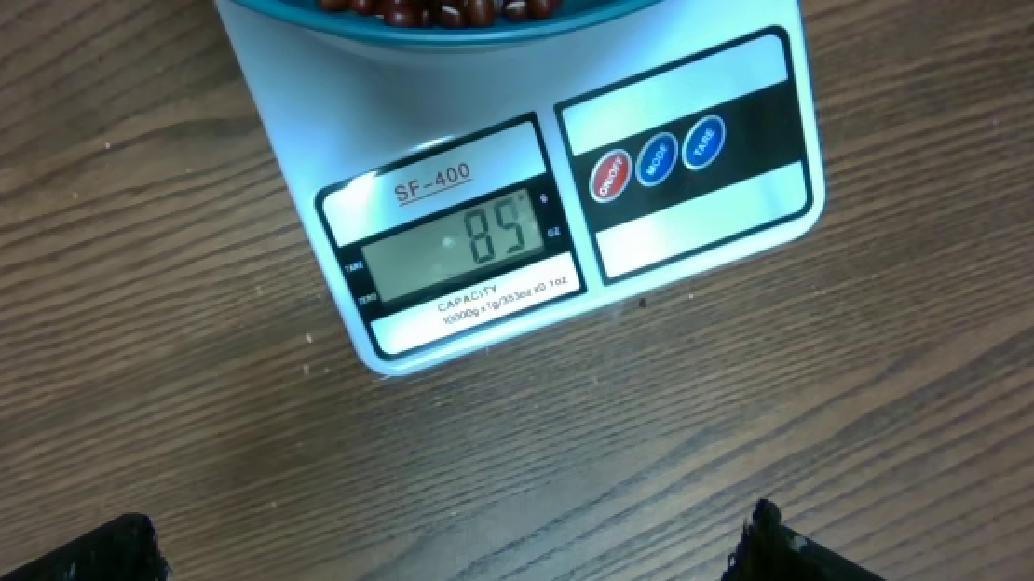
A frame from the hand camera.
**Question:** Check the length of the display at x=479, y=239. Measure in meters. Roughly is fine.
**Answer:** 0.05

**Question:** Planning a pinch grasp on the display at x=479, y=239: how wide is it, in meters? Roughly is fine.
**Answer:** 0.02

